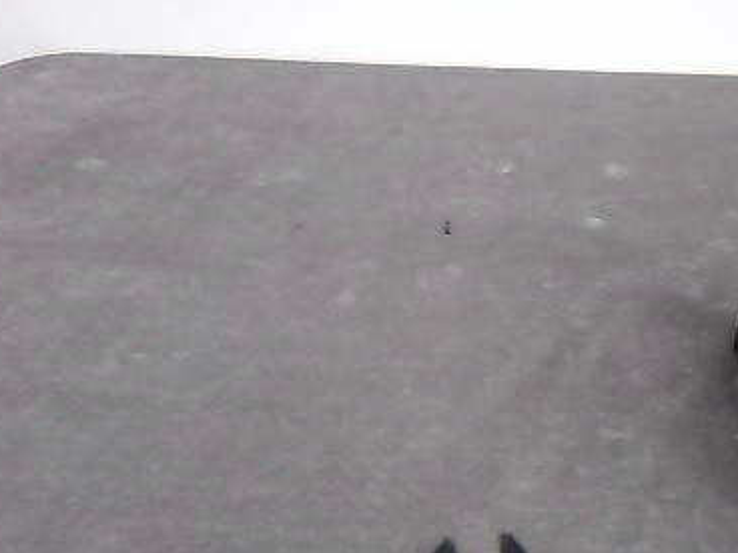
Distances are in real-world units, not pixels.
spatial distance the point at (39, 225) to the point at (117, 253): 57 mm
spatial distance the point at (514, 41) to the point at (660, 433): 450 mm
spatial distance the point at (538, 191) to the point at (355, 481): 254 mm
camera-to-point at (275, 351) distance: 378 mm
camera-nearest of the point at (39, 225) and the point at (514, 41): the point at (39, 225)
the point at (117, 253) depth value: 459 mm
